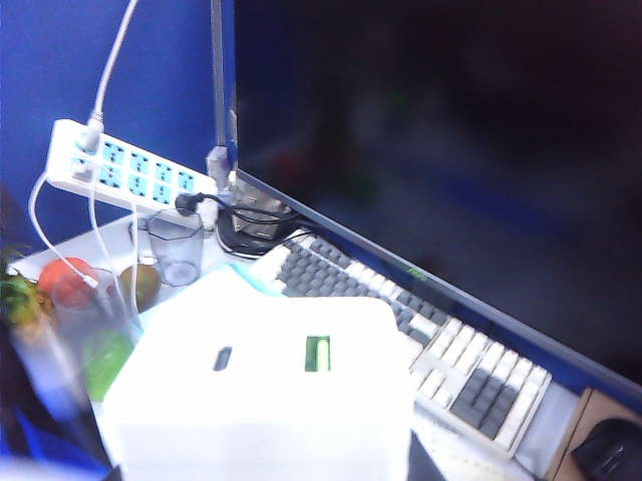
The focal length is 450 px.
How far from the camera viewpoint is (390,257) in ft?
1.828

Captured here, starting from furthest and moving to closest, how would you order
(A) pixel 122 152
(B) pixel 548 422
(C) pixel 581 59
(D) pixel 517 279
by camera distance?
1. (A) pixel 122 152
2. (B) pixel 548 422
3. (D) pixel 517 279
4. (C) pixel 581 59

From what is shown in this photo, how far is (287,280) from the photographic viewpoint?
0.701 metres

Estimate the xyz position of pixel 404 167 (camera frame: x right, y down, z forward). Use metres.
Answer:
(0.083, -0.075, 0.483)

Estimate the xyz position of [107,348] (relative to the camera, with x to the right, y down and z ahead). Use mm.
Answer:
(-126, 63, 263)

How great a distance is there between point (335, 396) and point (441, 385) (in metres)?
0.555

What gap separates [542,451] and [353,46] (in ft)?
1.740

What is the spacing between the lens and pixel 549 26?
348 millimetres

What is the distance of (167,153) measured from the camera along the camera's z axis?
848mm

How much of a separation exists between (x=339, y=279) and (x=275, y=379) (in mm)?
625

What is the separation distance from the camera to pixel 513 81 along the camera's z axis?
0.382 meters

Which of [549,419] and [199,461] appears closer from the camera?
[199,461]

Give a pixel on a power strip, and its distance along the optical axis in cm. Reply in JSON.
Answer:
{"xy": [130, 170], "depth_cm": 71.5}

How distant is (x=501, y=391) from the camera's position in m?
0.584

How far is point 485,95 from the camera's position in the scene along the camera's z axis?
15.77 inches

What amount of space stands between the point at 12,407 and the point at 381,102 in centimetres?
39.2

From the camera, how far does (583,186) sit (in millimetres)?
388

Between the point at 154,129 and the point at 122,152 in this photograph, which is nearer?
the point at 122,152
